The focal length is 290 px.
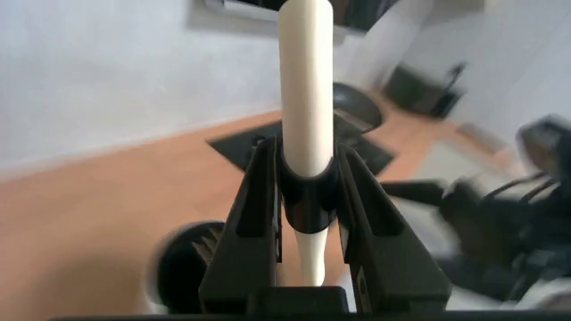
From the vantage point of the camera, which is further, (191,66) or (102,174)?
(191,66)

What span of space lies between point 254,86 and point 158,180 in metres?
0.524

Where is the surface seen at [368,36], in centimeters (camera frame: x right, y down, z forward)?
(40.9, -62.5, 141.9)

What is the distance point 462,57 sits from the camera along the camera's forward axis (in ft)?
6.200

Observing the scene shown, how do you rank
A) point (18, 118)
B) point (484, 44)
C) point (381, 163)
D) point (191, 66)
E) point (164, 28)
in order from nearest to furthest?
point (18, 118), point (164, 28), point (191, 66), point (381, 163), point (484, 44)

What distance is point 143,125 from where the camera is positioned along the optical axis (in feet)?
2.441

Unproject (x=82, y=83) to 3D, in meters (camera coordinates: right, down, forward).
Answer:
(-0.393, -0.158, 0.568)

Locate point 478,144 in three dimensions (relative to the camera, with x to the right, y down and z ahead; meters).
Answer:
(1.203, -0.126, 1.793)

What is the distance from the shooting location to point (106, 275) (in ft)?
1.470

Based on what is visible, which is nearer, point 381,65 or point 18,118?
point 18,118

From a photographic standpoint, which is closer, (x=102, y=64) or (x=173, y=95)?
(x=102, y=64)

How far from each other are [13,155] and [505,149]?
2390 millimetres

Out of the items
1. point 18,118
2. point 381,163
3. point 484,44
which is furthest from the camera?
point 484,44

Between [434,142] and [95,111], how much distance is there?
1.506 m

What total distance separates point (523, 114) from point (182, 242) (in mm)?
2196

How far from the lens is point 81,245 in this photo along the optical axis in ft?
1.544

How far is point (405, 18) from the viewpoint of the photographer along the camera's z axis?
5.501 feet

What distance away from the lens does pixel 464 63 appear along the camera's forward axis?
1892 mm

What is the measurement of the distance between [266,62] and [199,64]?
293 mm

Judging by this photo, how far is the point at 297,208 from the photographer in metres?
0.109

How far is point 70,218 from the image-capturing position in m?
0.502

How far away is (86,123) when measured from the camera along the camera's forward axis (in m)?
0.624

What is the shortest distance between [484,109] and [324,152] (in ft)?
7.354
